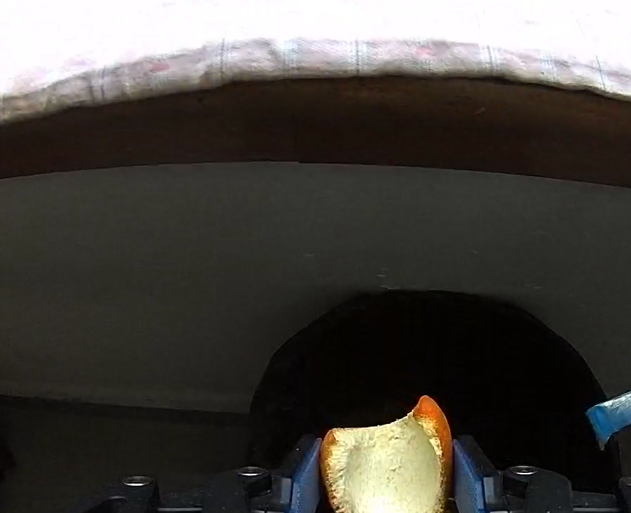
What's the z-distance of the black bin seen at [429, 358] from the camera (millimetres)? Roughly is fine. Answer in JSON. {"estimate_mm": 415}
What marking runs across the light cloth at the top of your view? Thin, faint bluish lines
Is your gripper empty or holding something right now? Holding something
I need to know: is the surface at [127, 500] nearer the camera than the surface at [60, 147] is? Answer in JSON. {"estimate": true}
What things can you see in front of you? I can see a pale item with orange-brown edges between gripper fingers, a dark rounded opening or container, a bit of blue material, a brown edge and a light cloth.
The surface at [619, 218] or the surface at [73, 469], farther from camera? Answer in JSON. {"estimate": "surface at [73, 469]"}
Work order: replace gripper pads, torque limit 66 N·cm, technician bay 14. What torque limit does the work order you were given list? The work order lists a torque limit of 66 N·cm.
